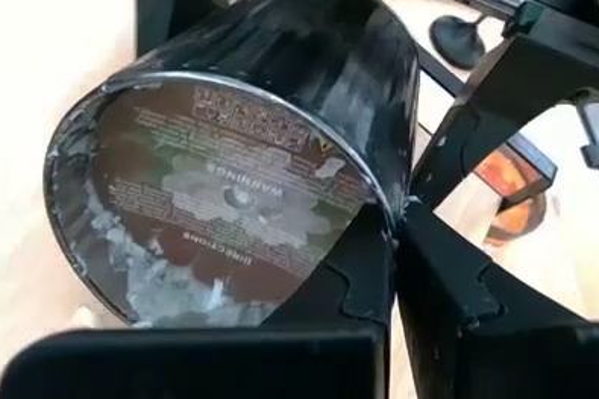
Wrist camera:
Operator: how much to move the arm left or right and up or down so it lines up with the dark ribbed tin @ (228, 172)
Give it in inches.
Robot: Left 1.5 inches, then up 0.1 inches
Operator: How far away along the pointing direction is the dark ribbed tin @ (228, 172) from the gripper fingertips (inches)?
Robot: 0.8 inches
